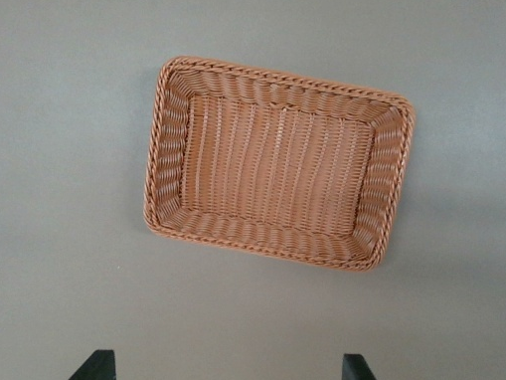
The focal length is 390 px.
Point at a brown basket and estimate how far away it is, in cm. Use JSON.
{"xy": [273, 164], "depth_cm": 58.0}
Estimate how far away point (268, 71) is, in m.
0.502
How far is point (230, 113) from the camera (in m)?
0.569
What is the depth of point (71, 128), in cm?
58.7
